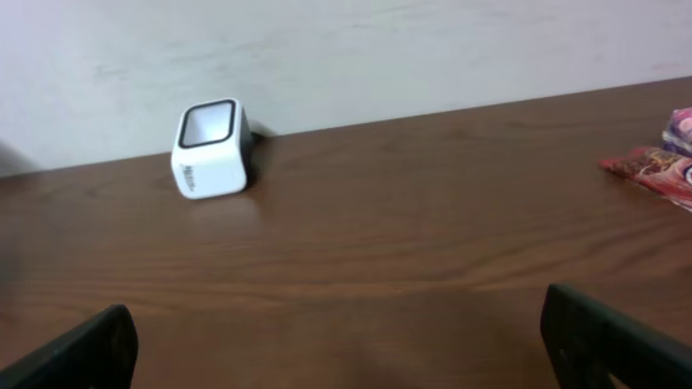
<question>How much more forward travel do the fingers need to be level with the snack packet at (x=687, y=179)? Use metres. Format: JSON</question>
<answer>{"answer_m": 0.231}</answer>
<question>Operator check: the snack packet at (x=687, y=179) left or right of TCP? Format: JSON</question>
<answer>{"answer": "right"}</answer>
